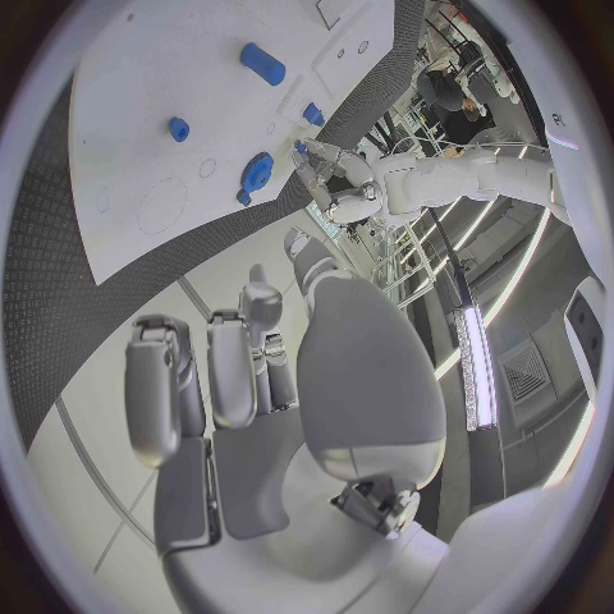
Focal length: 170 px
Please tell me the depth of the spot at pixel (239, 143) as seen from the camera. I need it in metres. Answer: Around 0.174 m
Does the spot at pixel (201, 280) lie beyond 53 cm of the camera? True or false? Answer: True
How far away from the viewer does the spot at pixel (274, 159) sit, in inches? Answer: Around 10.3 in
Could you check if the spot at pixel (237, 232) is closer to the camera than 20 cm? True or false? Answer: False
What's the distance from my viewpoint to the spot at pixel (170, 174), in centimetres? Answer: Around 12.7 cm
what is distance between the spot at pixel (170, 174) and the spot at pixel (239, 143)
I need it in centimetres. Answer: Around 9.3 cm
